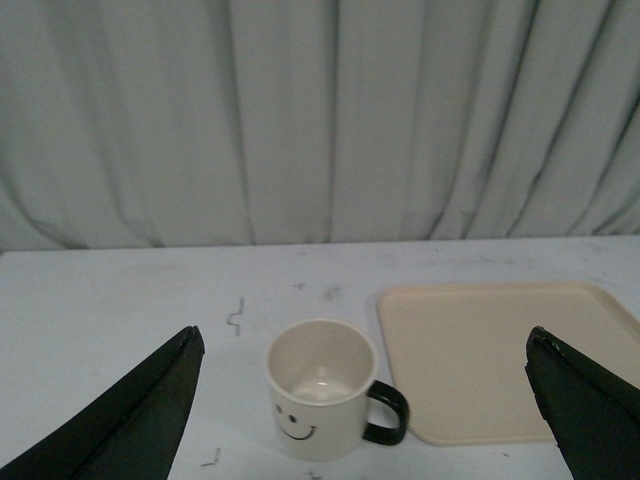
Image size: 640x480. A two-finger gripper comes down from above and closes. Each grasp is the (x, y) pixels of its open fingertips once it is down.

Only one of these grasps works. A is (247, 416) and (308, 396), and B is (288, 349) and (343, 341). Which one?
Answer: A

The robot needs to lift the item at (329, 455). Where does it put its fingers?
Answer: [[249, 420], [309, 395]]

